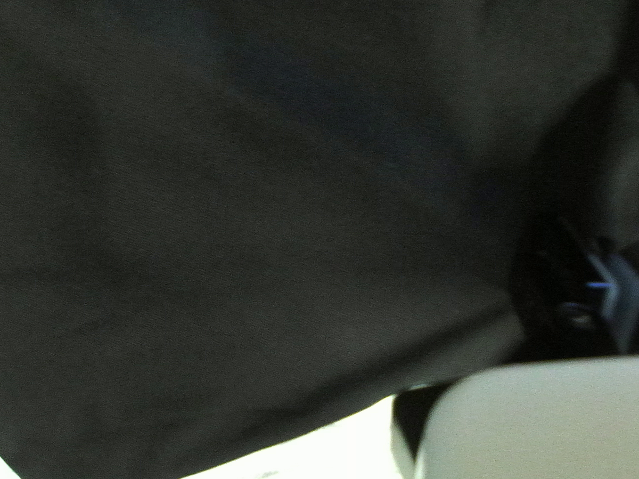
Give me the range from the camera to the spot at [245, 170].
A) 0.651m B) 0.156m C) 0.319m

B

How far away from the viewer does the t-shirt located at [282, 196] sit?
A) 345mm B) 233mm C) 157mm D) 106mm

C

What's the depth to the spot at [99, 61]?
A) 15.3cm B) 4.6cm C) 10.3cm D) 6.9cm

A

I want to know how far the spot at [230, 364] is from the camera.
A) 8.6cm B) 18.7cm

B

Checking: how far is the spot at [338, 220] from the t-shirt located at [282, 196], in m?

0.018m

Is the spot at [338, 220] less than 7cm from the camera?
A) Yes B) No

B

